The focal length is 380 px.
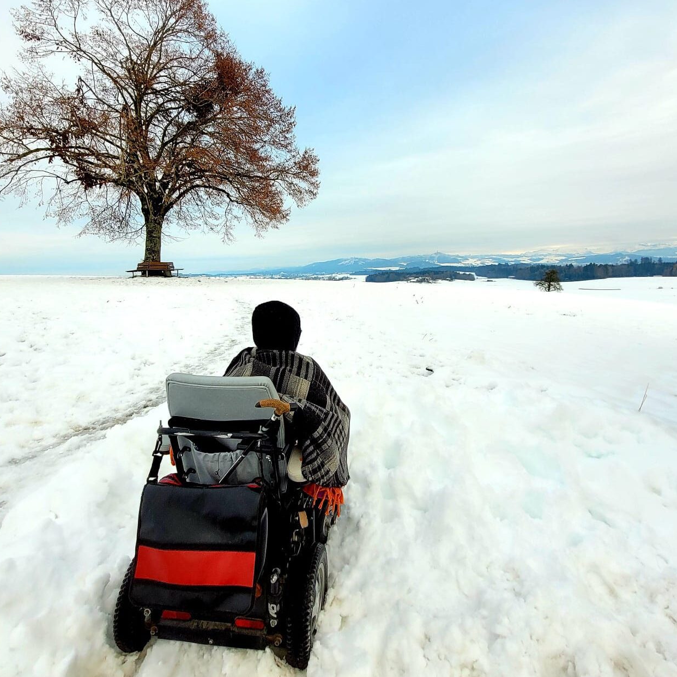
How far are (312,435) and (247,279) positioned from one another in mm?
23570

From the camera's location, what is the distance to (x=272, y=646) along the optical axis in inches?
91.4

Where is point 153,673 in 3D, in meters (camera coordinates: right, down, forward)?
(-1.08, 1.98, 2.25)

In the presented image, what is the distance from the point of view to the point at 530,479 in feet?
11.5

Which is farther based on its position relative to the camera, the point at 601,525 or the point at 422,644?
the point at 601,525

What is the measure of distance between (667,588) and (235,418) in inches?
117

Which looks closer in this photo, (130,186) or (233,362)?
(233,362)

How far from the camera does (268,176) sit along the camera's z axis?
19301mm

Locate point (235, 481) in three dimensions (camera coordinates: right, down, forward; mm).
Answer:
(-669, 944, 2520)

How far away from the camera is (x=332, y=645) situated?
2.30 metres

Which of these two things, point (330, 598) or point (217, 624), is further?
point (330, 598)

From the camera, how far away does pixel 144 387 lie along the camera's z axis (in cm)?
630

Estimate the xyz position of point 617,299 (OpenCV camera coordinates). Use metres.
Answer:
(15.86, -2.16, 21.06)

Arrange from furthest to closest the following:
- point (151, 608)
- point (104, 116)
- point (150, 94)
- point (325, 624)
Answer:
point (150, 94)
point (104, 116)
point (325, 624)
point (151, 608)

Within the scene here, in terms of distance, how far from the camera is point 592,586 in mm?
2418

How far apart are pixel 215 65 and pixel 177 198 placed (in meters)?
6.39

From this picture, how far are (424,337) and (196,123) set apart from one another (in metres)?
16.4

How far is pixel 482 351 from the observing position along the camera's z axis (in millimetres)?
7714

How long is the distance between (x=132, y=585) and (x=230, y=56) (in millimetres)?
22713

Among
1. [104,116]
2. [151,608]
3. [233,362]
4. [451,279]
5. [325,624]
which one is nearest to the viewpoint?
[151,608]

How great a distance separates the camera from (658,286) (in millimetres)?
51186

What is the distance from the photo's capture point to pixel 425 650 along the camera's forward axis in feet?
7.23

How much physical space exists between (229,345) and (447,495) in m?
6.23
